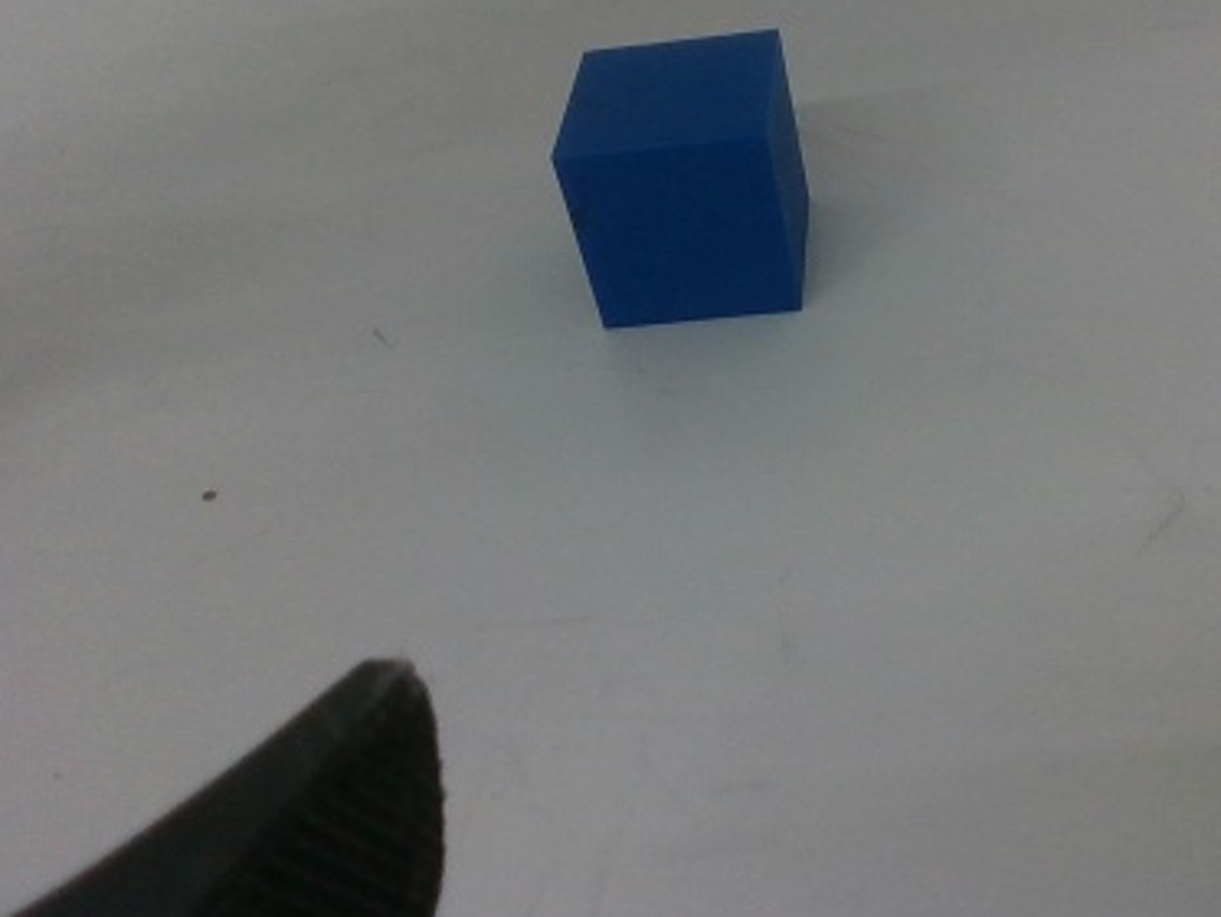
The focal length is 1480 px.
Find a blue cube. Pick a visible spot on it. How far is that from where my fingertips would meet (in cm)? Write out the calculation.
Where the fingertips would meet: pixel (845, 773), depth ≈ 11.9 cm
Blue cube: pixel (679, 158), depth ≈ 33.4 cm
Ahead = object depth - fingertip depth = 33.4 - 11.9 = 21.5 cm
Right of the fingertips ≈ -2.4 cm
Down from the fingertips ≈ -8.1 cm
Total distance = √(ahead² + right² + down²) = √(21.5² + (-2.4)² + (-8.1)²) = 23.1 cm
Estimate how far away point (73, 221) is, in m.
0.46
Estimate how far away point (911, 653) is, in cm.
27.3
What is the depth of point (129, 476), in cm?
35.6
